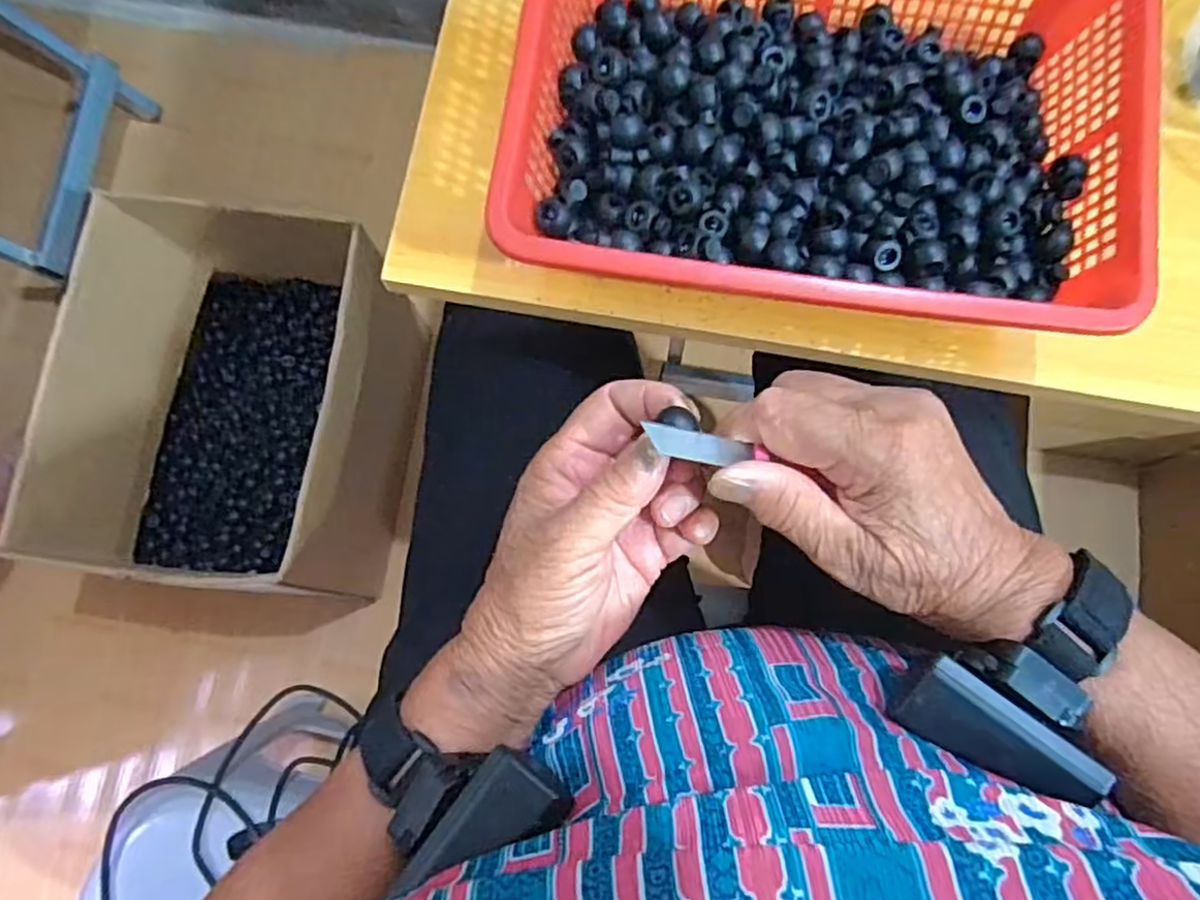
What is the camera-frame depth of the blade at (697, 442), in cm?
26.0
